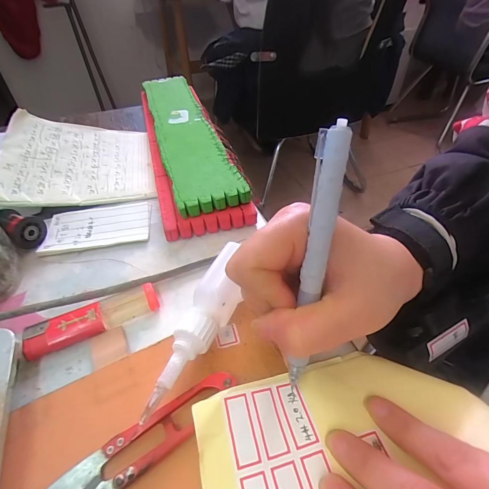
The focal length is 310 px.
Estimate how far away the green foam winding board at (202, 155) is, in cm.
37.0
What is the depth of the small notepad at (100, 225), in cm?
27.5
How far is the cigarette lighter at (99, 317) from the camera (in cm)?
20.4
